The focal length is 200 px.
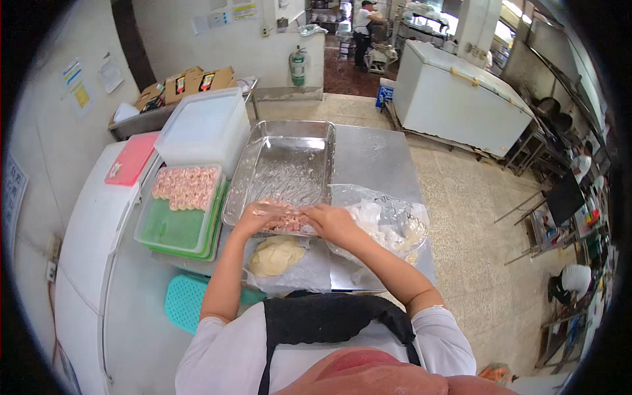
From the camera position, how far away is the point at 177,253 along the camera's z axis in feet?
1.663

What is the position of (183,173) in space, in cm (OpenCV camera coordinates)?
(-45.7, -9.1, 59.1)

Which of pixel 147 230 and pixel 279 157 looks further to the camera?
pixel 279 157

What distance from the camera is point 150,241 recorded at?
50.0 cm

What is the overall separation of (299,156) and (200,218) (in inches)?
17.15

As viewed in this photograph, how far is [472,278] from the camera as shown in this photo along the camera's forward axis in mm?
1309

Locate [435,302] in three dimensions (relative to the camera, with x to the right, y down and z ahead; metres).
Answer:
(0.247, 0.209, 0.320)

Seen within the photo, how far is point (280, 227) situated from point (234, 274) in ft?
0.748

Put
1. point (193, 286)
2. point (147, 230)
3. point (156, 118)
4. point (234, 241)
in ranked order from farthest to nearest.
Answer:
point (156, 118) → point (193, 286) → point (147, 230) → point (234, 241)

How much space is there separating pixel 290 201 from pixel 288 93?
2043 mm

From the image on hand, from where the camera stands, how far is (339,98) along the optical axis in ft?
8.019

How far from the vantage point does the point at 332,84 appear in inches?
112.43

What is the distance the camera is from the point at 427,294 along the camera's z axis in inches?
13.34

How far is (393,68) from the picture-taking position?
310.2 centimetres

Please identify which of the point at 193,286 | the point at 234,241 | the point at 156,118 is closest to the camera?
the point at 234,241

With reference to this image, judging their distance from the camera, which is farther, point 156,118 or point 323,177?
point 156,118

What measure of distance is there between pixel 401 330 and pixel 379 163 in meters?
0.653

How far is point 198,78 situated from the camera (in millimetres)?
827

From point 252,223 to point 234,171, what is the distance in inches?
11.95

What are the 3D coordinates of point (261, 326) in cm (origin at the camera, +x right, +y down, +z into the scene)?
(-7.8, 18.3, 24.4)

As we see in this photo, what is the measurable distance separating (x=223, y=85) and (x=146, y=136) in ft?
2.036

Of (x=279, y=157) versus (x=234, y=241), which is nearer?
(x=234, y=241)

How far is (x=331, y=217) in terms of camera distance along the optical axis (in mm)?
401
